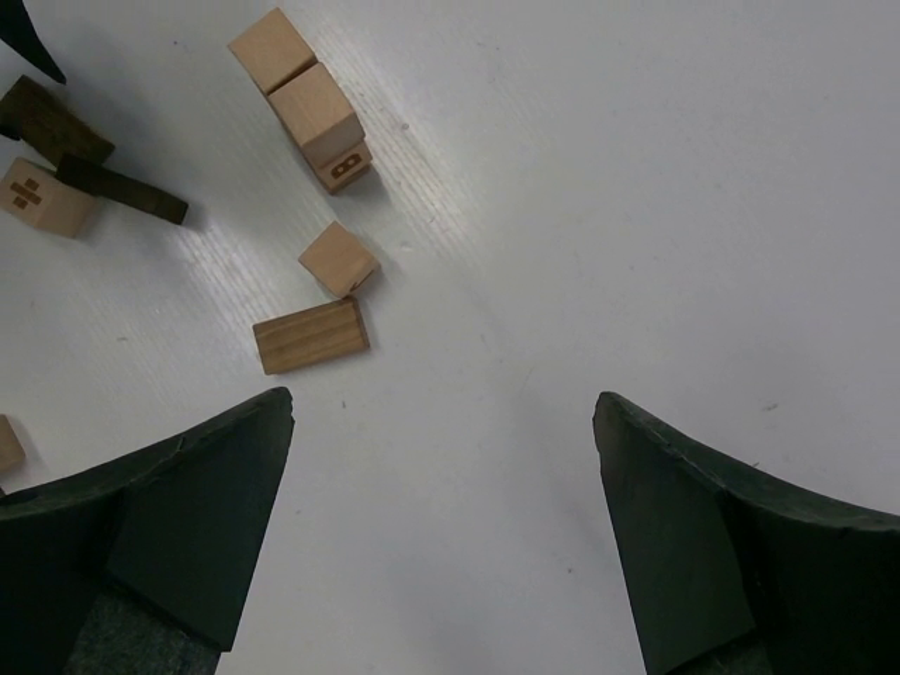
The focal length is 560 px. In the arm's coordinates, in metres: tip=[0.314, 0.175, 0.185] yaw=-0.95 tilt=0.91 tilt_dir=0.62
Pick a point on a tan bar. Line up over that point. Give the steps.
Tan bar: pixel (311, 335)
Where the gripper would land: (456, 377)
Gap right in the image ≈ -0.081 m
Gap up in the image ≈ 0.024 m
Image right, in the arm's axes = (cos(yaw), sin(yaw)) = (cos(-0.95), sin(-0.95)) = (0.582, -0.813)
Image up, in the arm's axes = (-sin(yaw), cos(yaw)) = (0.813, 0.582)
Move = gap right × image right + gap up × image up = -0.081 × (0.582, -0.813) + 0.024 × (0.813, 0.582) = (-0.028, 0.080) m
Goal = tip + move = (0.314, 0.175) + (-0.028, 0.080) = (0.286, 0.255) m
Distance to move = √((-0.028)² + 0.080²) = 0.085 m
Lined up before moving (within 0.02 m)? 0.085 ≥ 0.02, so no
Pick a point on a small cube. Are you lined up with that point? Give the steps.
Small cube: pixel (338, 259)
Where the gripper would land: (456, 377)
Gap right in the image ≈ -0.062 m
Gap up in the image ≈ 0.064 m
Image right, in the arm's axes = (cos(yaw), sin(yaw)) = (cos(-0.95), sin(-0.95)) = (0.582, -0.813)
Image up, in the arm's axes = (-sin(yaw), cos(yaw)) = (0.813, 0.582)
Move = gap right × image right + gap up × image up = -0.062 × (0.582, -0.813) + 0.064 × (0.813, 0.582) = (0.016, 0.088) m
Goal = tip + move = (0.314, 0.175) + (0.016, 0.088) = (0.330, 0.263) m
Distance to move = √(0.016² + 0.088²) = 0.089 m
Lined up (within 0.02 m)? 0.089 ≥ 0.02, so no
